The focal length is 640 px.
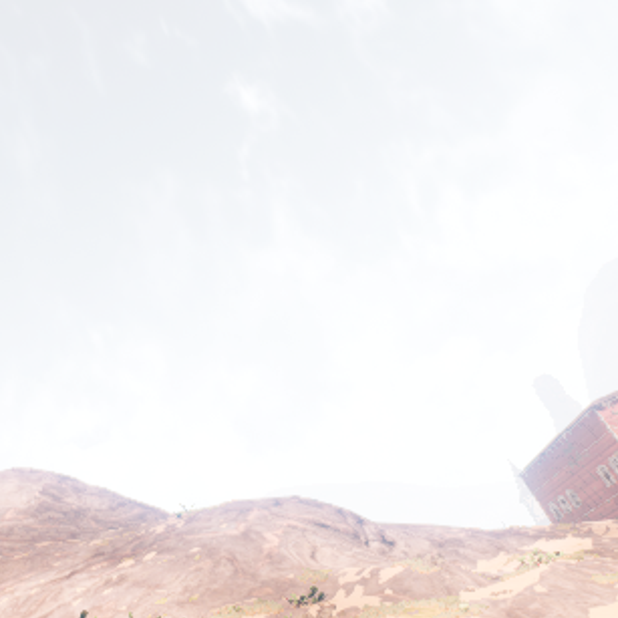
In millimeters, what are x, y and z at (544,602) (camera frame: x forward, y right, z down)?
(14936, 5118, 6671)

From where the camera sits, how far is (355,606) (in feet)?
54.1

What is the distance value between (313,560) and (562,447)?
141 ft

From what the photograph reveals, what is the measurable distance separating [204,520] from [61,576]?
248 inches

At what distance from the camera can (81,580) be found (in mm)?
21622

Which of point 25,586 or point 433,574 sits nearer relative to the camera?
point 433,574

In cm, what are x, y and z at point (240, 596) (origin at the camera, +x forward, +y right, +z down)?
(1919, -220, 887)

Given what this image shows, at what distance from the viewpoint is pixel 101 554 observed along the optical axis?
2502cm

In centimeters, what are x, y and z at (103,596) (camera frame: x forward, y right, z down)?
(1991, -674, 944)

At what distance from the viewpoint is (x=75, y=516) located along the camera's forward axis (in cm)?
3500

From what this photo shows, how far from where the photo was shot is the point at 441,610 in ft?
48.1

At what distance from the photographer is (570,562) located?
20.2m

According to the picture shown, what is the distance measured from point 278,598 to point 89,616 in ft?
19.3

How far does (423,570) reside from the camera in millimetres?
19246

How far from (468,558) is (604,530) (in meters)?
9.87

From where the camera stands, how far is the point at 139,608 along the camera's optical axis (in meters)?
18.5

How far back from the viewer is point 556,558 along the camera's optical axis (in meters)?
21.7

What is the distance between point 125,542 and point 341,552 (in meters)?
9.08

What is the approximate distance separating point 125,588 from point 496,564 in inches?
662

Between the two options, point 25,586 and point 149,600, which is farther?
point 25,586
